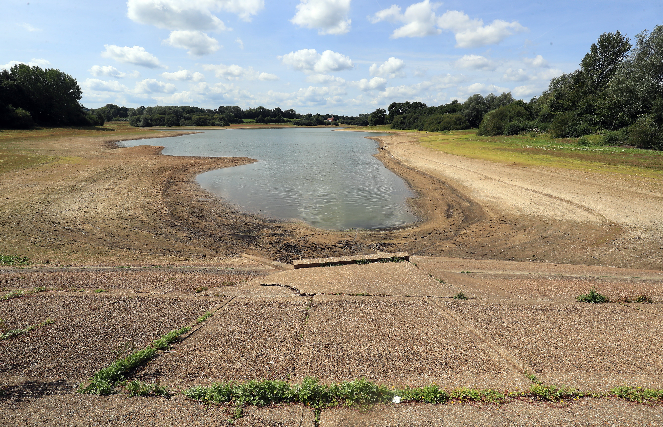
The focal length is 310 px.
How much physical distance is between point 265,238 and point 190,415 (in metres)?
10.3

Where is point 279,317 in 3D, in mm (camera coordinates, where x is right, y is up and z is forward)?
(-835, -1685, 4941)

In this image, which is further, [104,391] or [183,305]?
[183,305]

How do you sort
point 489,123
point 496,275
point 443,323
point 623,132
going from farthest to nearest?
1. point 489,123
2. point 623,132
3. point 496,275
4. point 443,323

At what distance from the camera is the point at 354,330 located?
180 inches

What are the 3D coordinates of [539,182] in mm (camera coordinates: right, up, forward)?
(14768, 2167, 21703)

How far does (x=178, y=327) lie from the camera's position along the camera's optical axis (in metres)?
4.54

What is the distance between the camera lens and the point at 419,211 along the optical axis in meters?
18.0

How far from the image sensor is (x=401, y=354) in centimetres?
398

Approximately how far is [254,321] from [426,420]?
283cm

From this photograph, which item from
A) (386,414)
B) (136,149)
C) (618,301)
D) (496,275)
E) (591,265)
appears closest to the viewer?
(386,414)

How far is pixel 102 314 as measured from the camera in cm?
468

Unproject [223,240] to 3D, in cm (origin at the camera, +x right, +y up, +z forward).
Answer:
(-450, -114, 1271)

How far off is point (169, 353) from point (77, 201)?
18.0 meters

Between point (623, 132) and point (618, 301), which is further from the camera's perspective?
point (623, 132)

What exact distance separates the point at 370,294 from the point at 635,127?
43.1m

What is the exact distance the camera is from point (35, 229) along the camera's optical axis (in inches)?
496

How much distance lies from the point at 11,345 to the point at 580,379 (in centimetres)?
673

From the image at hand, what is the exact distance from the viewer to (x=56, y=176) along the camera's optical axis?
2266 cm

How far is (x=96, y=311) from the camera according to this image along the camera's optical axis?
15.8ft

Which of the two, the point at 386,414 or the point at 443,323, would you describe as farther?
the point at 443,323

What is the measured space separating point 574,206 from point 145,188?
2636 centimetres

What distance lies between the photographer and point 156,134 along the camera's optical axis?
7650 centimetres
